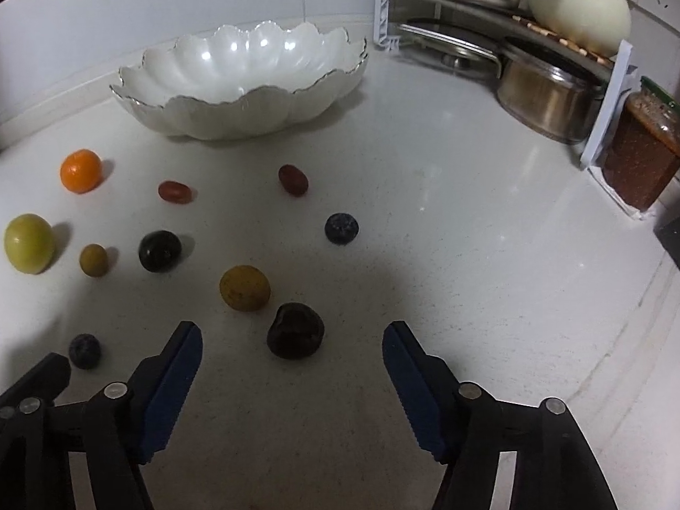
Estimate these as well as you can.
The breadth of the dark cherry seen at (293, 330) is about 1.0 inches.
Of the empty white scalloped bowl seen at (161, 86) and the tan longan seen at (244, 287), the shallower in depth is the tan longan.
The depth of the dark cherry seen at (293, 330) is 5.9 inches.
